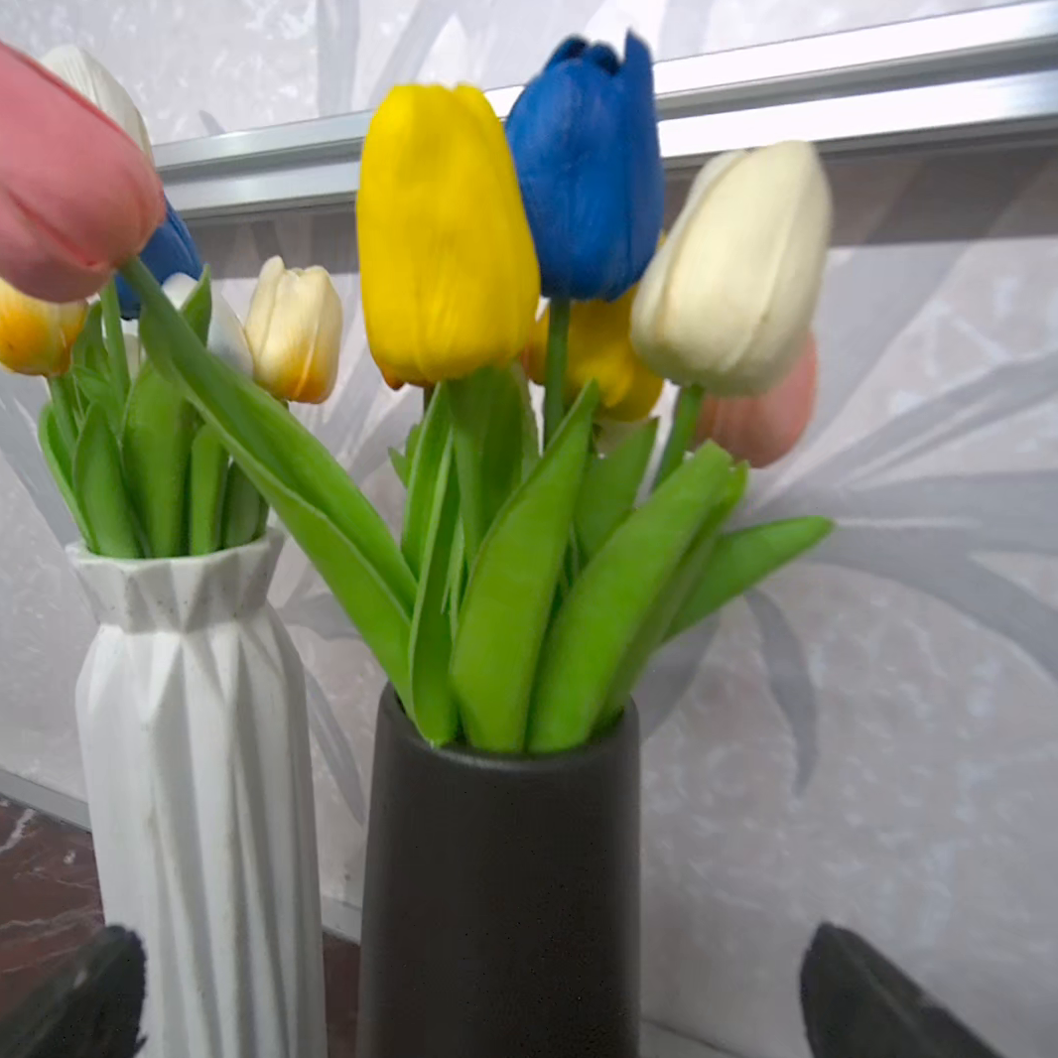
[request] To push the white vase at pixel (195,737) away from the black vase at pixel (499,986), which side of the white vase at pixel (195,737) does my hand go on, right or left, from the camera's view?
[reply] right
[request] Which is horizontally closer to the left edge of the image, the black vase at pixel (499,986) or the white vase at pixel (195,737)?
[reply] the white vase
